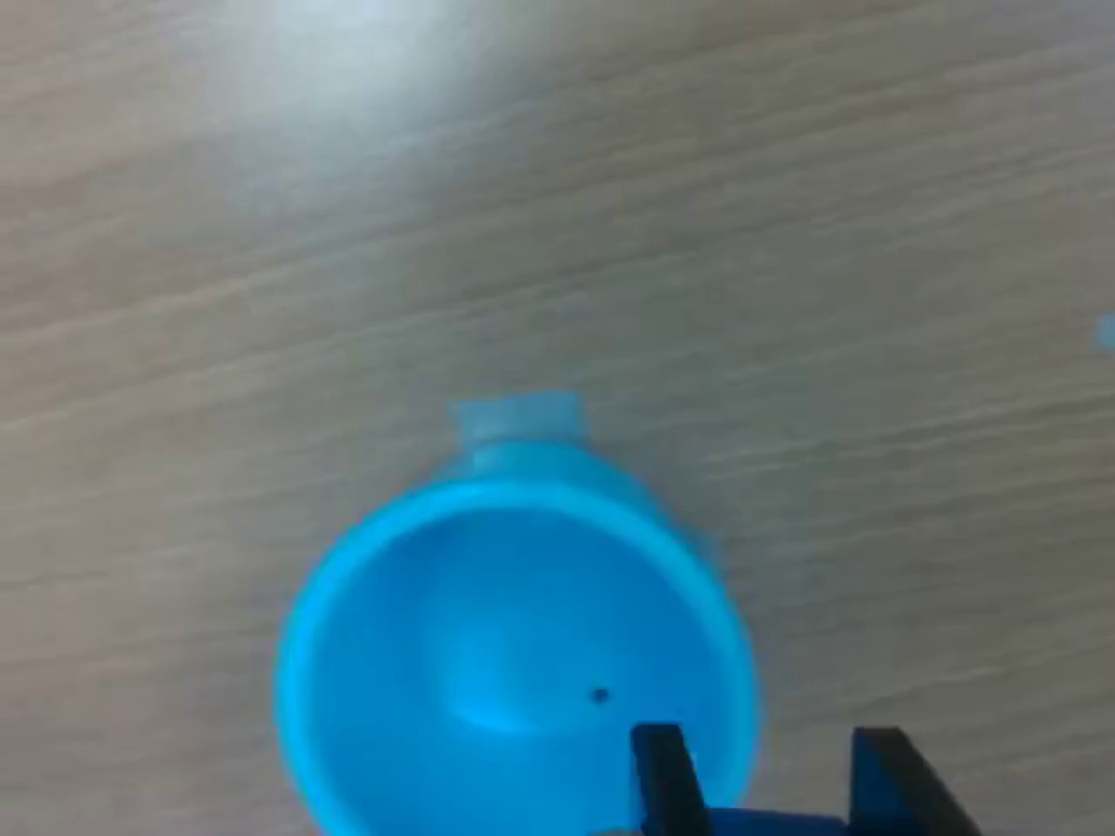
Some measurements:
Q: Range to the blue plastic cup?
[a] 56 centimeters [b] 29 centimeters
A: b
